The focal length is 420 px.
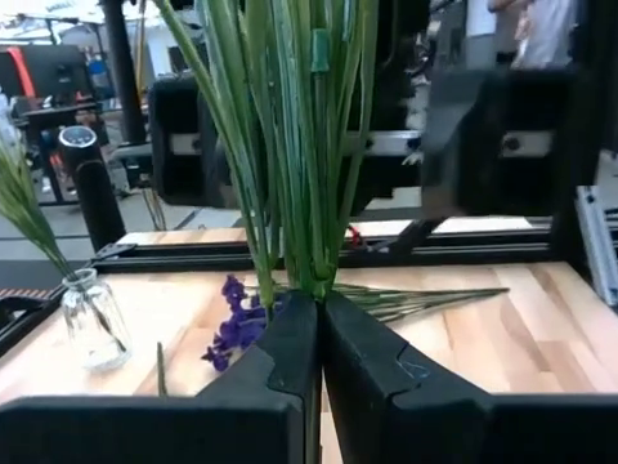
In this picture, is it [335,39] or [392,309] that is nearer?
[335,39]

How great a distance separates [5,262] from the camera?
305.5 centimetres

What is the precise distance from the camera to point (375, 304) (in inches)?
20.46

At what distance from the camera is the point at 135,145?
1012mm

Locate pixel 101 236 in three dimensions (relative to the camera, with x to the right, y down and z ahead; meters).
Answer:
(-0.775, 0.017, 1.496)

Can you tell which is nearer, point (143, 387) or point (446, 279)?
point (143, 387)

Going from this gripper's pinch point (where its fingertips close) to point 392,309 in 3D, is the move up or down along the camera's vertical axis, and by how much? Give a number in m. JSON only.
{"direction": "down", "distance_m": 0.075}

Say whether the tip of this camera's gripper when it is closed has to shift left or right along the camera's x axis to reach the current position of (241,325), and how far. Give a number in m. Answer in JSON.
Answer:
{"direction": "left", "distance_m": 0.076}

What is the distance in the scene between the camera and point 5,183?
0.395 meters

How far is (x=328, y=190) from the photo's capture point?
0.112 m

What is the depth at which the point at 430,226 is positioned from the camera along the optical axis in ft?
1.988

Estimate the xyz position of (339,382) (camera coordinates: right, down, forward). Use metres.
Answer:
(0.006, 0.030, 0.084)

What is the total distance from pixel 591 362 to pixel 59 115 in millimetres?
4069

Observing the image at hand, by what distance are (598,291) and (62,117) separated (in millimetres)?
4043

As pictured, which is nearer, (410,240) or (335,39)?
(335,39)

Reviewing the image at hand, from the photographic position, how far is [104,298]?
0.448m

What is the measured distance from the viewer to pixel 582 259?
56.7 cm

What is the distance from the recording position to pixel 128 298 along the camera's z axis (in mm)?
610

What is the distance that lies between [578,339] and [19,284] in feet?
10.419

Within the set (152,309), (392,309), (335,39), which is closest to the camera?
(335,39)

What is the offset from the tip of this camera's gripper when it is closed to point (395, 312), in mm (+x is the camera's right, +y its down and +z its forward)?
(101, 77, 400)

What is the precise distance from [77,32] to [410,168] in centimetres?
503.9

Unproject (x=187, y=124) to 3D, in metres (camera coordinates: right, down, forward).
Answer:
(-0.057, -0.050, 0.191)

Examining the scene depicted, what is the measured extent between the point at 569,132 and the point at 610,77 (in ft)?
1.400

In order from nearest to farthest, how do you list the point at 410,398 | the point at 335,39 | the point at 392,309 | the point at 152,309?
the point at 410,398 → the point at 335,39 → the point at 392,309 → the point at 152,309

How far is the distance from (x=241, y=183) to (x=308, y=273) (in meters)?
0.033

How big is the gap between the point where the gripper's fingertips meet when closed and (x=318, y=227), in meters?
0.021
